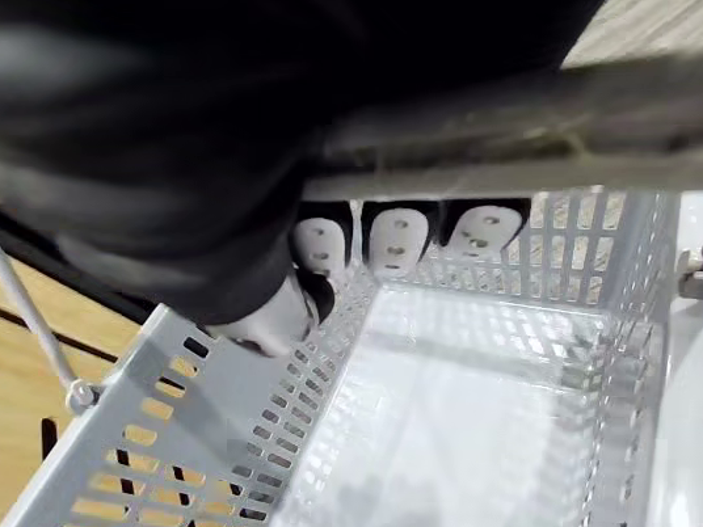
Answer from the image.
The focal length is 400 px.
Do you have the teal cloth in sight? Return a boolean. False
From where the camera sits, does the point at (632, 80) lie nearer than the white plastic basket @ (173, 404)? Return a boolean. True
